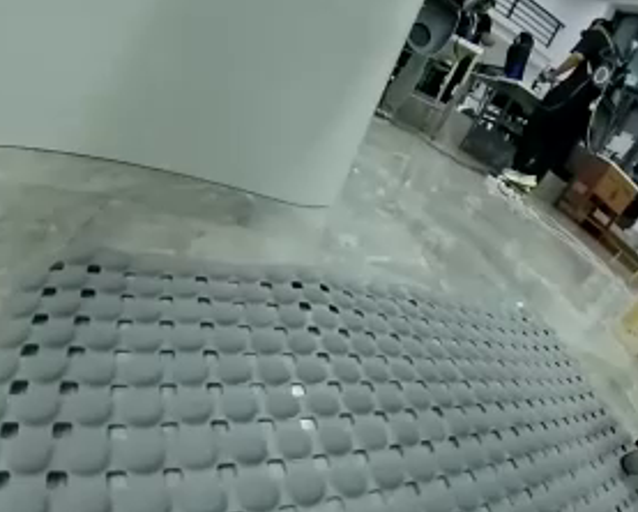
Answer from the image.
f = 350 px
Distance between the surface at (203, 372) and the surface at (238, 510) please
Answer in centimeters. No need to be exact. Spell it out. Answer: nine centimetres
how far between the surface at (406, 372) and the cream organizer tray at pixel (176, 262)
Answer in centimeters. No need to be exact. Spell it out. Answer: not in this picture
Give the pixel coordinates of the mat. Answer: (302, 467)
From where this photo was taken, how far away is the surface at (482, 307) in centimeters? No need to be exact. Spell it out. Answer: forty-five centimetres
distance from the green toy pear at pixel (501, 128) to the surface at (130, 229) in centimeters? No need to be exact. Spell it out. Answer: green toy pear not visible
